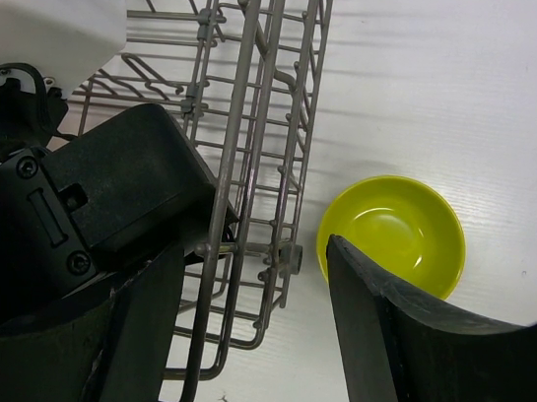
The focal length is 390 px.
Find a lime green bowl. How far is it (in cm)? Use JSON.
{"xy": [396, 235], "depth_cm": 34.5}
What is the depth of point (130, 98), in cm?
38.8
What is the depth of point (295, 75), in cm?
37.1
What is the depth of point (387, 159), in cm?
35.4
